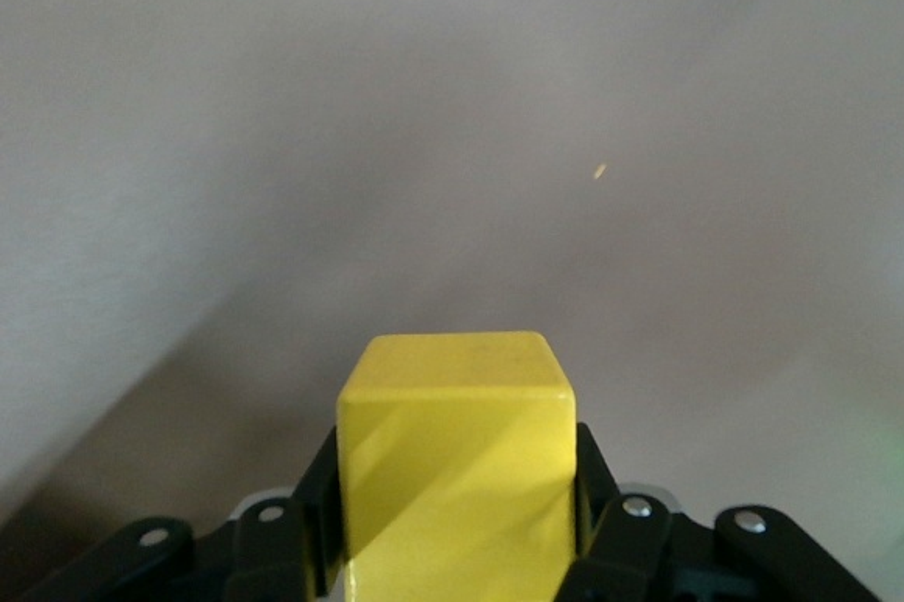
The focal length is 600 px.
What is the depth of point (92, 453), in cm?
39.0
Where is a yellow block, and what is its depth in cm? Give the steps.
Location: (458, 427)
Edges: (341, 467), (574, 467)
Apparent size = 574 − 341 = 233 px
Physical size ≈ 5.1 cm
Distance = focal length × physical size ÷ apparent size = 600 × 5.1 ÷ 233 = 13.1 cm
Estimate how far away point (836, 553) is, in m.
0.55
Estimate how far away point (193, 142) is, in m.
0.32
